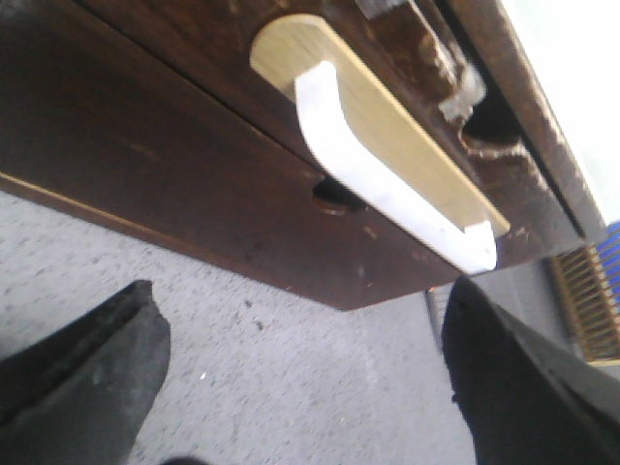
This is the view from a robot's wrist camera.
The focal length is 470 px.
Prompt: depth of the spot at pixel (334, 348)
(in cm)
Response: 38.3

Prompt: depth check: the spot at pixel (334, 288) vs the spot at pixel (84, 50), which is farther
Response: spot at pixel (334, 288)

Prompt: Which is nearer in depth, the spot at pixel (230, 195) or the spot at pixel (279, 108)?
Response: spot at pixel (279, 108)

